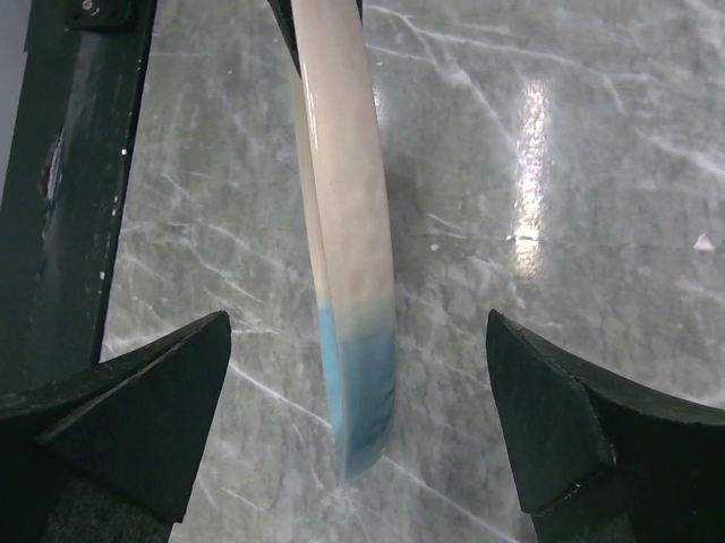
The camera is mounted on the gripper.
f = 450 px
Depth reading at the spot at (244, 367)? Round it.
13 in
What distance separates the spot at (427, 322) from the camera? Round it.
12 in
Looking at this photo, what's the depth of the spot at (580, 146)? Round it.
11 in
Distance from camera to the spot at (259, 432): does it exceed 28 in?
No
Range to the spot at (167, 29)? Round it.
15 in
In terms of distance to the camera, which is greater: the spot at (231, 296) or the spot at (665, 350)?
The spot at (231, 296)
